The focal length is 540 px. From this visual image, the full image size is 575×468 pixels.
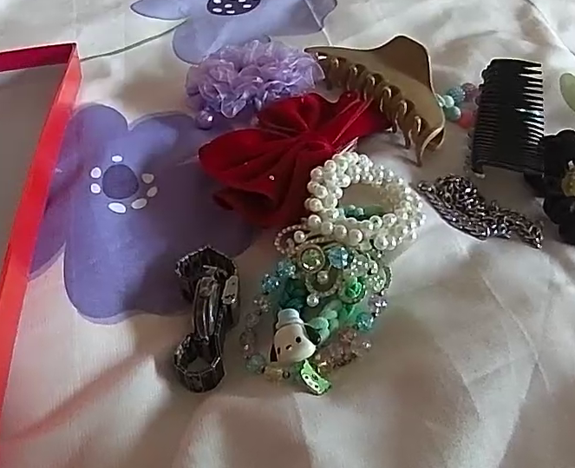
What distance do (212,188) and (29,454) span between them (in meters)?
0.161

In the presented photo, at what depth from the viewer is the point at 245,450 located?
0.158 meters

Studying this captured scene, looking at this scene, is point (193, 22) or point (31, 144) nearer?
point (31, 144)

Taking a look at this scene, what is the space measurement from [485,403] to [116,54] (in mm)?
324

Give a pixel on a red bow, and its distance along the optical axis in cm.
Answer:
(279,152), 26.7 cm

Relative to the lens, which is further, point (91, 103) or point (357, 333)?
point (91, 103)

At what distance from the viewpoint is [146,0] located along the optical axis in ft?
1.300

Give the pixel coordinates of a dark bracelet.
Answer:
(205, 317)

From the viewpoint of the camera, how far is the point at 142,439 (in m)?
0.171

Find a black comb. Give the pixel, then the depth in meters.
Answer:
(507,115), 0.322 meters

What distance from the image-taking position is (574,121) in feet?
1.109

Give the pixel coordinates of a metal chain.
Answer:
[486, 214]

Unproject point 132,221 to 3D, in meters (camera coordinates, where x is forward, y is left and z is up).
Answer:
(0.255, 0.075, 0.007)

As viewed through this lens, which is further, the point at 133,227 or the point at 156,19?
the point at 156,19

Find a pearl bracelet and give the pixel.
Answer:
(364, 201)

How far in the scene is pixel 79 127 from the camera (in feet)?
0.952

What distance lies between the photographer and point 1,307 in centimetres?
17.1

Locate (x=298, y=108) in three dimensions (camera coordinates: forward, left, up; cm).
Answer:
(30.1, -0.9, 7.1)

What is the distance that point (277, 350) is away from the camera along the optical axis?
0.202 m

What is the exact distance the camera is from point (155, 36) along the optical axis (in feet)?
1.243

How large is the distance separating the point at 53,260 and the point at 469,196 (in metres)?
0.215

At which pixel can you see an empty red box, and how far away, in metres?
(35, 182), 0.228 metres

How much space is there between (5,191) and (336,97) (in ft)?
0.683
